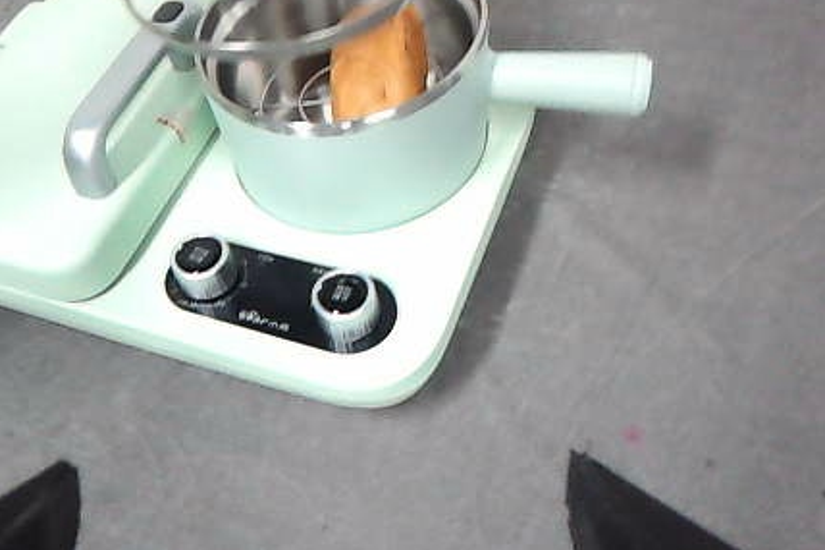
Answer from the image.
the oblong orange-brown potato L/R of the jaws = Right.
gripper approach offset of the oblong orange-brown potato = 14.1 inches.
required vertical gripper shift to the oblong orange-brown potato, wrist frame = 0.5 inches up.
